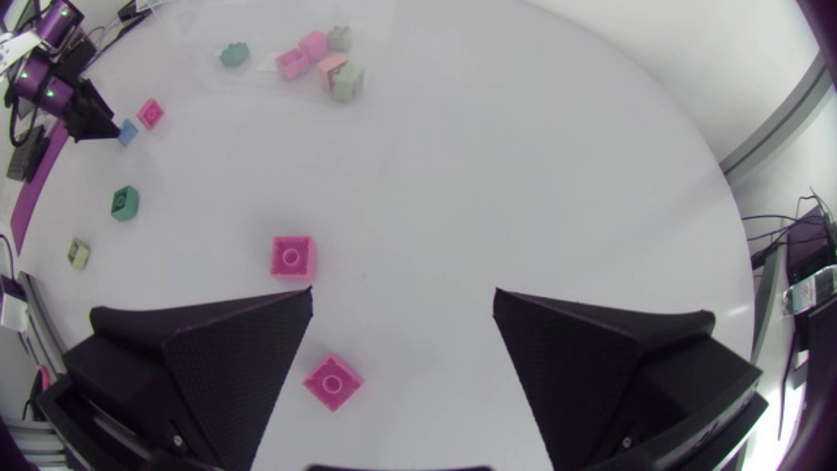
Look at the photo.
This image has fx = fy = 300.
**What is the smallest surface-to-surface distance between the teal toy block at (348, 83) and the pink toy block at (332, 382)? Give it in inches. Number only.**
10

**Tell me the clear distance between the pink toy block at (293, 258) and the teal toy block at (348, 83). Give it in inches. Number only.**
6

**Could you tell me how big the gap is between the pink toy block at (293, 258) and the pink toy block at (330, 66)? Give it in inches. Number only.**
7

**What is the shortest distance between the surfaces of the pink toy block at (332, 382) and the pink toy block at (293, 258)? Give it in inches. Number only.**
2

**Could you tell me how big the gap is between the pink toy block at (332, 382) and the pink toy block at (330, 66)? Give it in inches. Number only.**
10

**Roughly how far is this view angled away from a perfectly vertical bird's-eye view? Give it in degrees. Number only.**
21

